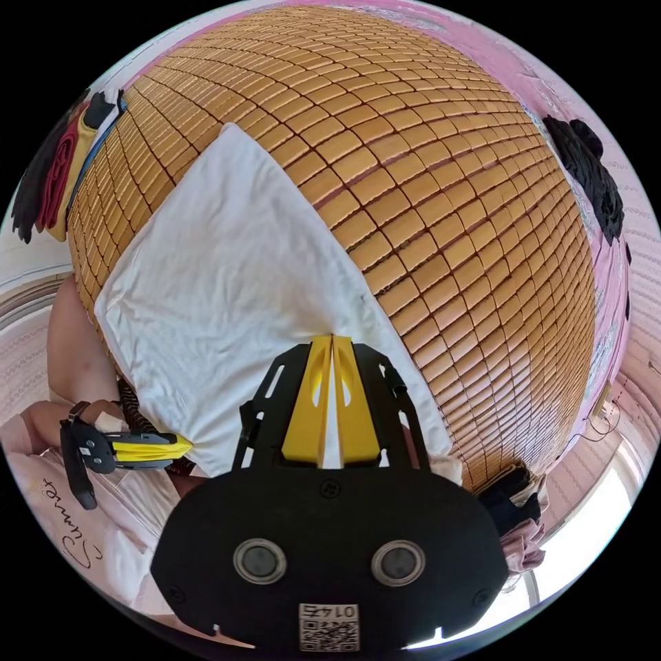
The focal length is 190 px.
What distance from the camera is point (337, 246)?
5.52 inches

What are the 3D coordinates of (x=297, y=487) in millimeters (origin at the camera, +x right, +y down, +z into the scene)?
(-10, 42, 44)

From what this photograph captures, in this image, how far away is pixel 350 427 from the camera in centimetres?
6.6

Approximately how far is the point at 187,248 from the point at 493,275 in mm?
295

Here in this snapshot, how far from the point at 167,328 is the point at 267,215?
0.485 ft

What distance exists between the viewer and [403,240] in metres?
0.140

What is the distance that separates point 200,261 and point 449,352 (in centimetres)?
24.9

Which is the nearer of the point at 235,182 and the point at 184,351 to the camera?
the point at 235,182

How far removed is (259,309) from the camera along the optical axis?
0.502 ft

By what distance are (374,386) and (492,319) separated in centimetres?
17.8

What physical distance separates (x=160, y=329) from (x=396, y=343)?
23.7 cm

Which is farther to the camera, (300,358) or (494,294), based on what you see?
(494,294)

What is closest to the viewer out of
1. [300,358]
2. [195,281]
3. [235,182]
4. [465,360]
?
[300,358]

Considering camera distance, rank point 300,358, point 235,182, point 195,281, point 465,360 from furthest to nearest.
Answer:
point 465,360, point 195,281, point 235,182, point 300,358

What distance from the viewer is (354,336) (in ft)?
0.531

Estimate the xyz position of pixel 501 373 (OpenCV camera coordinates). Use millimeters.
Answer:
(214, 45, 183)

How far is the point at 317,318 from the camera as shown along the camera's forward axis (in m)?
0.157

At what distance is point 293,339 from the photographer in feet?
0.529

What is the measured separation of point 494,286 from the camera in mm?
152

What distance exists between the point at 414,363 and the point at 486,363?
0.098 m

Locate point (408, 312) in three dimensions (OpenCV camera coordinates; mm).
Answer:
(67, -21, 159)

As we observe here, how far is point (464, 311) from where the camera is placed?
6.30 inches

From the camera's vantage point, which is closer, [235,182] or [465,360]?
[235,182]
